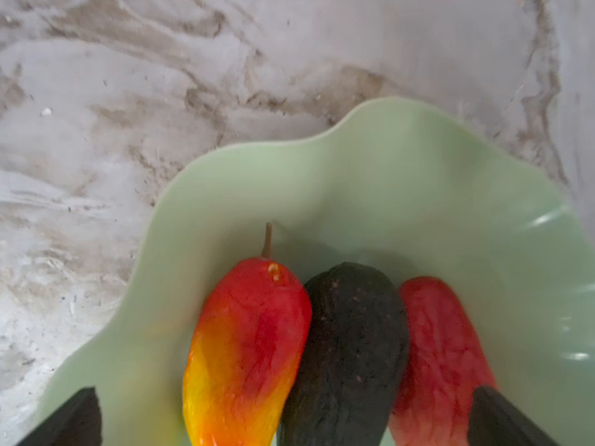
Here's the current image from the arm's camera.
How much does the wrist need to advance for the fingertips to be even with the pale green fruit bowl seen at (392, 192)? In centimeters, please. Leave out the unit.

8.0

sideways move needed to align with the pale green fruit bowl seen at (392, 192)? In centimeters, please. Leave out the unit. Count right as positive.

4.7

